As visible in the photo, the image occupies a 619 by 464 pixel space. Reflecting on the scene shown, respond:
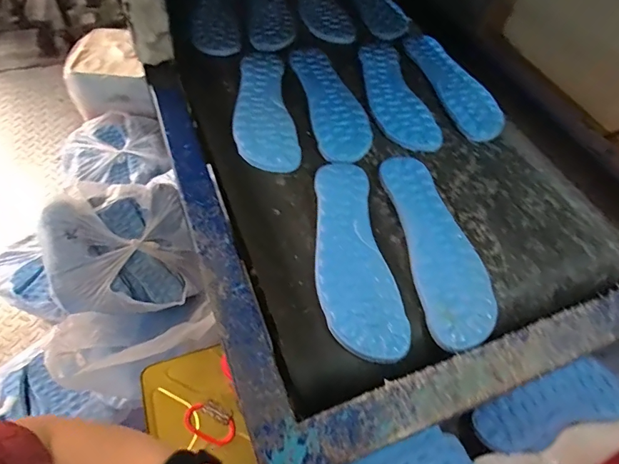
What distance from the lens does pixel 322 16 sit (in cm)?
74.3

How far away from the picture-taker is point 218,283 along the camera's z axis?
0.43 m

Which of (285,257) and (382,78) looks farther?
(382,78)

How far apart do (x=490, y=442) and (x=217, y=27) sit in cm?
71.1

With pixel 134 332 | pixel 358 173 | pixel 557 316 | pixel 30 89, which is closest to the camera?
pixel 557 316

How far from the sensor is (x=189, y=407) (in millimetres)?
721

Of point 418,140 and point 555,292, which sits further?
point 418,140

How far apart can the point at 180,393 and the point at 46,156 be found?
3.675ft

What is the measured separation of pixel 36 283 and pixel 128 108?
590 millimetres

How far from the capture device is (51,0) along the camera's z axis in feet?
6.90

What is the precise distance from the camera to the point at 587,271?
48.7cm

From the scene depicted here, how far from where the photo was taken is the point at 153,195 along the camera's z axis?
86.5 cm

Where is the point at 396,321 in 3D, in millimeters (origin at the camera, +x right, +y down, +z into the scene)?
(87, 90, 418)

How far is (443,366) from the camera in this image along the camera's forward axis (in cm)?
39.7

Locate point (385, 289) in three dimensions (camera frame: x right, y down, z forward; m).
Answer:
(0.079, 0.060, 0.436)

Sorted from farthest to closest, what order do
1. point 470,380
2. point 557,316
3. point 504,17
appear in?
point 504,17
point 557,316
point 470,380

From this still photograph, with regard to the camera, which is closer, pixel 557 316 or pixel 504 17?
pixel 557 316

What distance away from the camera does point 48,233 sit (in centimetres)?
78.4

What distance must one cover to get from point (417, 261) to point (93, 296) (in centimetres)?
63.4

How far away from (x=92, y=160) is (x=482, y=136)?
1054 mm

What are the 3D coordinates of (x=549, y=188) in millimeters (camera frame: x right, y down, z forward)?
(315, -58, 548)

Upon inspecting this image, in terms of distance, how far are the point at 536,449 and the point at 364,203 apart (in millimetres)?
330

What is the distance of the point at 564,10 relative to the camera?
0.65m
